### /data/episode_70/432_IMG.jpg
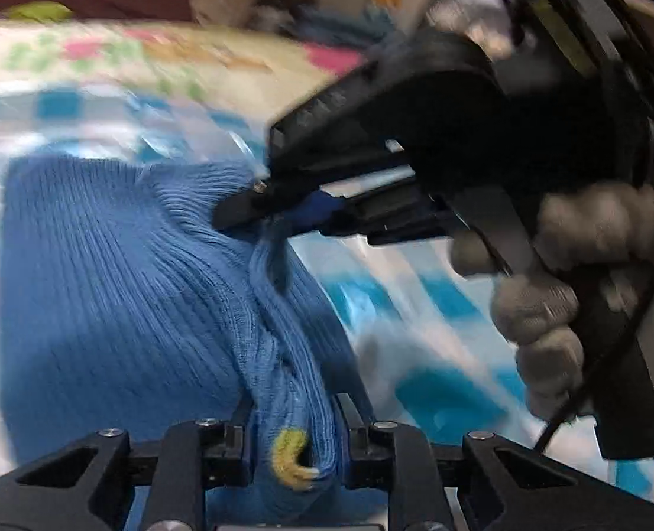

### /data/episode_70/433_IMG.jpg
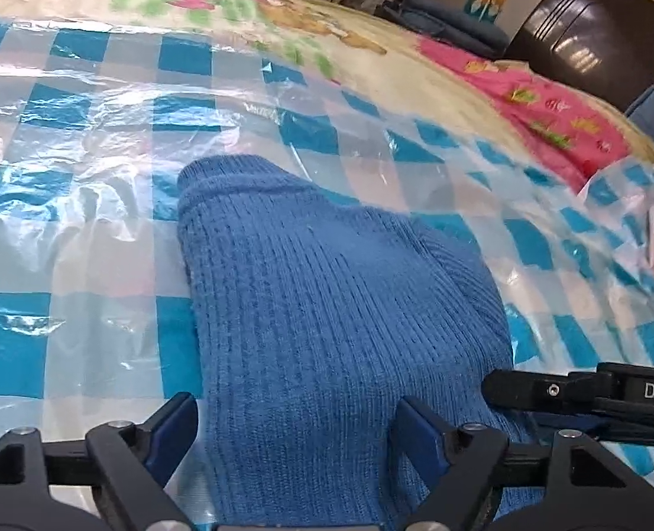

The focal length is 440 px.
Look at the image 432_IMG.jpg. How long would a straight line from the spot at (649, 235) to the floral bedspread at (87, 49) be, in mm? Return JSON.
{"estimate_mm": 863}
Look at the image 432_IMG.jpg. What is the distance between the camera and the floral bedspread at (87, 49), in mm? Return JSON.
{"estimate_mm": 657}
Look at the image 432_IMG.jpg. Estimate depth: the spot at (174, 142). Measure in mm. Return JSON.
{"estimate_mm": 421}
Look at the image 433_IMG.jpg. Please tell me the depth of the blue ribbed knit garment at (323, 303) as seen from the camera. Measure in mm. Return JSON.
{"estimate_mm": 188}
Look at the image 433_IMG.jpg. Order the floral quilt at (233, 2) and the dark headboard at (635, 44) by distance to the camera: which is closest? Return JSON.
{"estimate": "floral quilt"}
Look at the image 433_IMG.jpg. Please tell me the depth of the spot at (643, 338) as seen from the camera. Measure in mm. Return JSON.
{"estimate_mm": 438}
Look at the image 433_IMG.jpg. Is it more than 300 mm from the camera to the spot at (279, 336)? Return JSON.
{"estimate": false}
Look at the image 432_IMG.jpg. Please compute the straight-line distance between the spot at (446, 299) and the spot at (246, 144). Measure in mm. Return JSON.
{"estimate_mm": 258}
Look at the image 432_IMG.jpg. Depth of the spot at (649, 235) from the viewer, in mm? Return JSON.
{"estimate_mm": 103}
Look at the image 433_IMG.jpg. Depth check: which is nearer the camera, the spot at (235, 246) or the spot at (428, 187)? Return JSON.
{"estimate": "spot at (235, 246)"}
